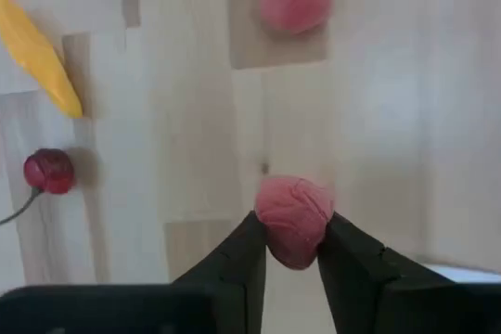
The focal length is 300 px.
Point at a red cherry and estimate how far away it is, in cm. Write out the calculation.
Pixel: (49, 173)
Edges: (48, 148), (48, 192)
Apparent size = 192 - 148 = 44 px
Physical size ~ 2.2 cm
Distance from the camera = focal length * physical size / apparent size = 300 * 2.2 / 44 = 15.0 cm
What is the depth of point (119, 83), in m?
0.15
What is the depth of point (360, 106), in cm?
14.1
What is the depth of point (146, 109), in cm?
15.2
